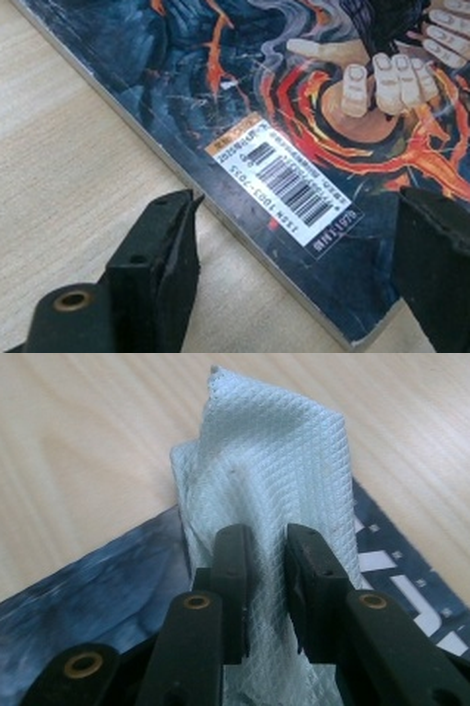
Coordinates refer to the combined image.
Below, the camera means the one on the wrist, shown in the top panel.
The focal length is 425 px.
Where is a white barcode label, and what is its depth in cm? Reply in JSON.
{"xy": [293, 190], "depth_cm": 12.2}
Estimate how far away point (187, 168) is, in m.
0.123
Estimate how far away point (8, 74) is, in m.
0.143
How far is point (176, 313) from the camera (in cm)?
7.8
